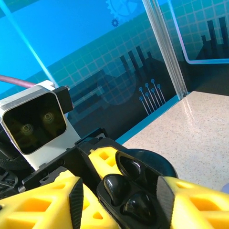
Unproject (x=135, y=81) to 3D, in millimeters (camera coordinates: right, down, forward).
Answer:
(95, -146, 836)

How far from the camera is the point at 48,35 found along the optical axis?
0.656 meters

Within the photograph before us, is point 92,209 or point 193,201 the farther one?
point 92,209

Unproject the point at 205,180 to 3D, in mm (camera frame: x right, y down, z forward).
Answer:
(234, 172, 472)

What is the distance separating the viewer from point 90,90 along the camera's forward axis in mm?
761

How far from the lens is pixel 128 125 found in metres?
0.868

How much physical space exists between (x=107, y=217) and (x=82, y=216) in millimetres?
15

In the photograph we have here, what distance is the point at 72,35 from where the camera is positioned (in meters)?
0.690

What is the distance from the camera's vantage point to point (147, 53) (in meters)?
0.829

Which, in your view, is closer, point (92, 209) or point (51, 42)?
point (92, 209)

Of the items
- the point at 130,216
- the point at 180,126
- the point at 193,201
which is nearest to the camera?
the point at 193,201

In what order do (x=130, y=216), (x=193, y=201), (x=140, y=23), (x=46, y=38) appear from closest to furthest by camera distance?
1. (x=193, y=201)
2. (x=130, y=216)
3. (x=46, y=38)
4. (x=140, y=23)

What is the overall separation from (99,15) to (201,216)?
0.780m

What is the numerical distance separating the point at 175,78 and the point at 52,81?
566 mm

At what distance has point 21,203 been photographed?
6.6 cm

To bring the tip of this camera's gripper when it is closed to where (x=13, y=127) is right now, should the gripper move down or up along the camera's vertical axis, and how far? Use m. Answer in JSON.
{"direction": "up", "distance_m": 0.027}

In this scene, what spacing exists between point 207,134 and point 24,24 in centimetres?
70.5

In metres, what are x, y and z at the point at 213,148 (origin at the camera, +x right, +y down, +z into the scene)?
(0.295, 0.101, 0.545)

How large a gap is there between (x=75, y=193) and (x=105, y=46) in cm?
73.4

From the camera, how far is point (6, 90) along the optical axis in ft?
2.096

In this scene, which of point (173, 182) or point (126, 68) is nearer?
point (173, 182)

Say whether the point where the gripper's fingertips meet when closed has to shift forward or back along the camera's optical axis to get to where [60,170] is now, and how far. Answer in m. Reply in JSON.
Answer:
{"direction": "forward", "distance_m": 0.057}

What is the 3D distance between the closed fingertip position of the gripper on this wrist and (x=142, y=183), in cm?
2.2

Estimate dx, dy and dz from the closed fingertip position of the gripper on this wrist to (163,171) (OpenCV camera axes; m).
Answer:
(0.022, -0.007, 0.002)

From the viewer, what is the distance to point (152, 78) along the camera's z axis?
2.848 feet

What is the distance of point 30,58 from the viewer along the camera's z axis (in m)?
0.650
